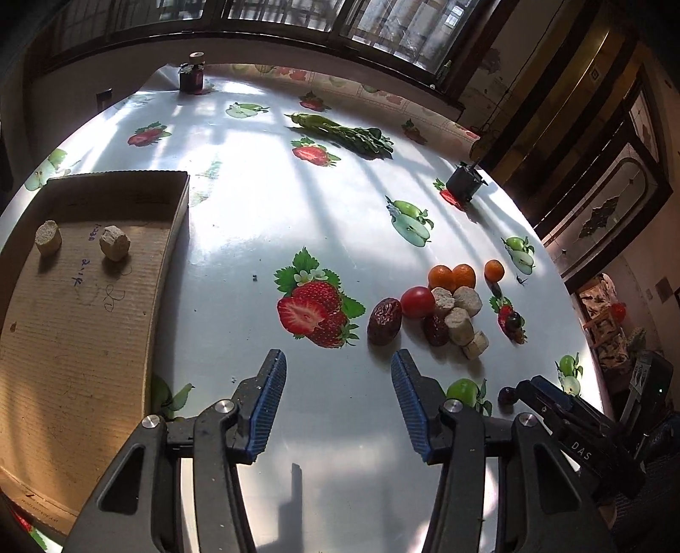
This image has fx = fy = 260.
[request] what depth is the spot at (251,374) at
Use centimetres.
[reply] ~16 cm
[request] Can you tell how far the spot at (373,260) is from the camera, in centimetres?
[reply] ~27 cm
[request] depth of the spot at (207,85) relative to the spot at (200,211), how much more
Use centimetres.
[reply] ~21 cm
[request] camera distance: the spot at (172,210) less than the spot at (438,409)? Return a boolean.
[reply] False
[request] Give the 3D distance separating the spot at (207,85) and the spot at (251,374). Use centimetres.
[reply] ~64 cm
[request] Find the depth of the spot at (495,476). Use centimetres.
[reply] ~16 cm
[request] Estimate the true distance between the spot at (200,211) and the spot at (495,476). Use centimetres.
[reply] ~39 cm
